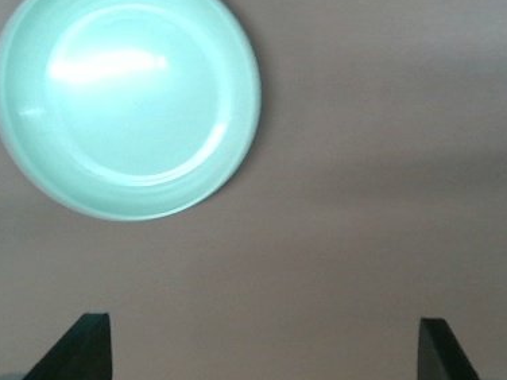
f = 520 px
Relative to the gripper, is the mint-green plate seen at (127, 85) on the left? Yes
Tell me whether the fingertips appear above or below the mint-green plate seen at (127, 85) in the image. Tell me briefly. The fingertips appear below the mint-green plate seen at (127, 85) in the image.
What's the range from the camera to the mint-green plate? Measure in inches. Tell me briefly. The depth is 16.5 inches.
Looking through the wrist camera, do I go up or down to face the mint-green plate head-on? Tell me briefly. Should be up.
